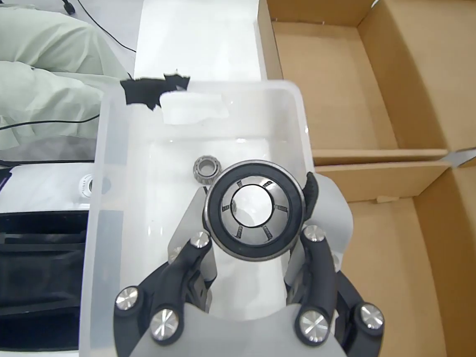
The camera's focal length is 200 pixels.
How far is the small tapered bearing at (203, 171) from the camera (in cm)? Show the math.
Physical span ~ 3.8 cm
Opposite edges: (197, 180), (215, 158)
Span in the image = sqrt((215 - 197)**2 + (180 - 158)**2) = 28 px
Distance = focal length * physical span / span in the image = 200 * 3.8 / 28 = 27.1 cm
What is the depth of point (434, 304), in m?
0.249
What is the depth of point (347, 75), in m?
0.335
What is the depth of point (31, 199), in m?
0.448
